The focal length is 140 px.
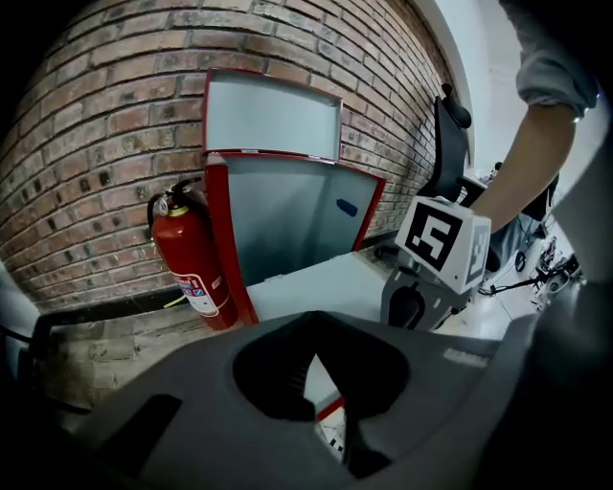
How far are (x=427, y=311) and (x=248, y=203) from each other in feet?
1.31

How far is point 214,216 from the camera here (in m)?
0.15

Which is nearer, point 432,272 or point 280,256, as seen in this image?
point 432,272

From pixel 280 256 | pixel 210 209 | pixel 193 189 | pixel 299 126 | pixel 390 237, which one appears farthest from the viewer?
pixel 390 237

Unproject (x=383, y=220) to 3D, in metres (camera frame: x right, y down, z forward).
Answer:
(0.523, -0.160, 0.935)

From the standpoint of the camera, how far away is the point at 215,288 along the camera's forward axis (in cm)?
31.4

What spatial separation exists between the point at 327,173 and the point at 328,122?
15.5 cm

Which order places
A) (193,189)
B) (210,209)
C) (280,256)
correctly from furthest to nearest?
(280,256)
(193,189)
(210,209)

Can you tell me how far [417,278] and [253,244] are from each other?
0.41 m

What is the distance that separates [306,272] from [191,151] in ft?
1.28

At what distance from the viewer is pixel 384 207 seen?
0.84 meters

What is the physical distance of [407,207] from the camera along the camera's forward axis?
3.433 ft

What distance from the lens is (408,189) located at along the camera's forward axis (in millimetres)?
884

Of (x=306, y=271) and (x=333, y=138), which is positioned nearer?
(x=306, y=271)

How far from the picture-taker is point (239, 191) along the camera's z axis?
1.029ft

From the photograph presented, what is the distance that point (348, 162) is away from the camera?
0.50 m

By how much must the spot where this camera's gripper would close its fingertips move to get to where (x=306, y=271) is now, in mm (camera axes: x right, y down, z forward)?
(-13, 8, 204)

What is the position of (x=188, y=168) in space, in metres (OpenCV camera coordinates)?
(-0.286, -0.178, 0.263)

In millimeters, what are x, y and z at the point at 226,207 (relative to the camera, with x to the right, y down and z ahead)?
(-95, -42, 152)

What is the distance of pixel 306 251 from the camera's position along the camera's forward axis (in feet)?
1.86

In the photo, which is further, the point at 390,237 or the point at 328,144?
the point at 390,237

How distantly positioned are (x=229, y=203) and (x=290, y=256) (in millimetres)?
397

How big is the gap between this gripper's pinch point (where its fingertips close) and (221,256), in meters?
0.15

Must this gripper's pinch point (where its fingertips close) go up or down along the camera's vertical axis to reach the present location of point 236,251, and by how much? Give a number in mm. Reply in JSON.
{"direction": "up", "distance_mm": 42}

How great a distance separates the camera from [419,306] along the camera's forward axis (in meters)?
0.15

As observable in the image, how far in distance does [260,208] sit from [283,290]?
0.22m

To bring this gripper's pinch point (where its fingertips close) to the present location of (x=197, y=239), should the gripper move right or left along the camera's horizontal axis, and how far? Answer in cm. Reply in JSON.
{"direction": "left", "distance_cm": 22.3}
